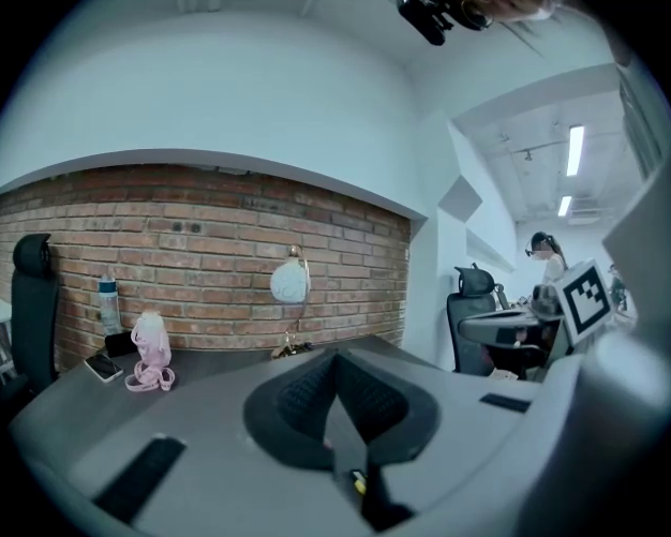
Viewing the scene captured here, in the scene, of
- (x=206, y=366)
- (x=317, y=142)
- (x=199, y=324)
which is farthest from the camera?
(x=317, y=142)

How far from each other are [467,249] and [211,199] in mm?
2104

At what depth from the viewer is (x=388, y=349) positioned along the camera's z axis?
24.91 inches

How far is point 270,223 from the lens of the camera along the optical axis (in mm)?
577

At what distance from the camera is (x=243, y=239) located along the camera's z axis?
21.04 inches

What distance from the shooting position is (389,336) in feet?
2.86

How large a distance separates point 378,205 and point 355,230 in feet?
0.58

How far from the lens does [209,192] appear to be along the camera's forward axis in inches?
18.33

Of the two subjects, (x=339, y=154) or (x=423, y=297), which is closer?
(x=339, y=154)

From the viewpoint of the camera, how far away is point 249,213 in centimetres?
54.0

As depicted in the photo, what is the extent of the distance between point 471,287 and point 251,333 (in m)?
1.05

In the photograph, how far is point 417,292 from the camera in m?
0.87

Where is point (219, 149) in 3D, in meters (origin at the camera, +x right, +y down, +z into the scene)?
(-0.350, -0.360, 0.359)

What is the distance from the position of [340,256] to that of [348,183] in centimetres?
30.8

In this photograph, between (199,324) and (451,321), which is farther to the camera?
(451,321)

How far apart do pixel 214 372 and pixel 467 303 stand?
3.627 feet

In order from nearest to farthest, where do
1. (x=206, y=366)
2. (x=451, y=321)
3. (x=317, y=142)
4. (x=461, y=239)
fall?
(x=206, y=366) < (x=317, y=142) < (x=451, y=321) < (x=461, y=239)

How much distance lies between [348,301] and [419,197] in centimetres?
68.0

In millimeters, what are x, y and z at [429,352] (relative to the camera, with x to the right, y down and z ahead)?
(517, 462, 758)

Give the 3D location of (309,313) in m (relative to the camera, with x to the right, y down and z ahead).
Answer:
(-0.109, 0.187, 0.652)

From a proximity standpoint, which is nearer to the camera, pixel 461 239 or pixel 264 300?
pixel 264 300

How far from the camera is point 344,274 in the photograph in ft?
2.39

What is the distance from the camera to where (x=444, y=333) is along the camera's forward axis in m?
0.80
